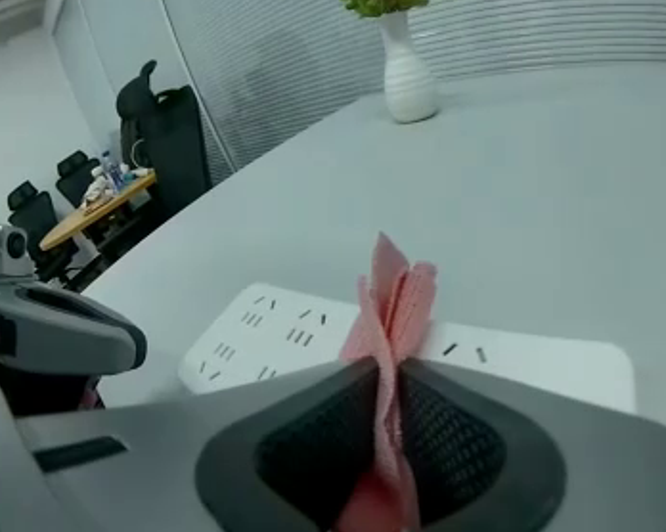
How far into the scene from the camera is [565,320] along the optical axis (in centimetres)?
12.9

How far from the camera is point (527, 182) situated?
0.23m

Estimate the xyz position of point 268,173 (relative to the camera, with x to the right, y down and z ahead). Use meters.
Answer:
(-0.126, -0.174, 0.541)

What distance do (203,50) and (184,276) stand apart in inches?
61.15

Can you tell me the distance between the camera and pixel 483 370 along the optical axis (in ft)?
0.35

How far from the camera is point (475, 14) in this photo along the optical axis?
578 millimetres

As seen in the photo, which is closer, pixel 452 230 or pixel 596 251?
pixel 596 251

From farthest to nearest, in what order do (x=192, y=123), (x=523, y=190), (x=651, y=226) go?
1. (x=192, y=123)
2. (x=523, y=190)
3. (x=651, y=226)

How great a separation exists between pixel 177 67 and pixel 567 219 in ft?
6.72

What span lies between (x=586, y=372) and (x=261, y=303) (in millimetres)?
186

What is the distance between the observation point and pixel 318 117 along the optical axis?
3.856 ft

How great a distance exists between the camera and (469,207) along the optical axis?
23.4 cm

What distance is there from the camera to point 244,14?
1007 millimetres

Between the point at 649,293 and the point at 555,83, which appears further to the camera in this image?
the point at 555,83

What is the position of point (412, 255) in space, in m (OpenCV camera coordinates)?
(0.061, -0.007, 0.220)

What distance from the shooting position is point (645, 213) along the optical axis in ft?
0.46

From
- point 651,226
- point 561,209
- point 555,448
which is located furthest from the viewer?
point 561,209

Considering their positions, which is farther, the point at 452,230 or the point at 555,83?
the point at 555,83

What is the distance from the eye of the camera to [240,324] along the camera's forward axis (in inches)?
7.60

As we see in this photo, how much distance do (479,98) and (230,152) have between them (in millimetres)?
1531

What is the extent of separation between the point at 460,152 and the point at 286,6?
43.43 inches

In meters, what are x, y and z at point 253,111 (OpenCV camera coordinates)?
(-0.432, -0.768, 1.361)

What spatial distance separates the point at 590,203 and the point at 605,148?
0.407ft
